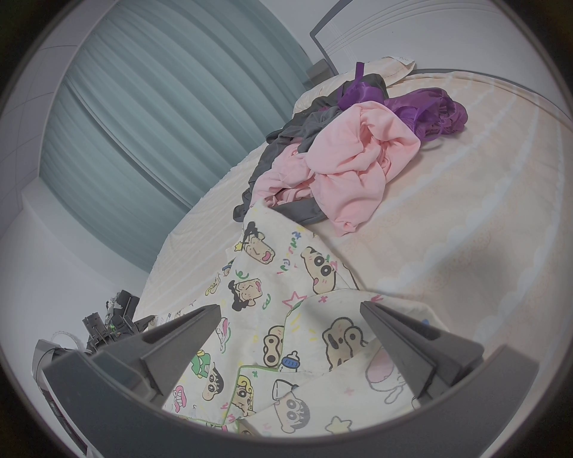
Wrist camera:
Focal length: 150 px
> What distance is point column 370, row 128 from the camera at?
~0.156 m
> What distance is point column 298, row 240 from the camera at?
~0.174 m
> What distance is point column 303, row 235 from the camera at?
~0.174 m
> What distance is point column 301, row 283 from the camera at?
~0.160 m
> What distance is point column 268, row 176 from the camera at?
~0.274 m
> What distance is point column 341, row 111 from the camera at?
~0.212 m
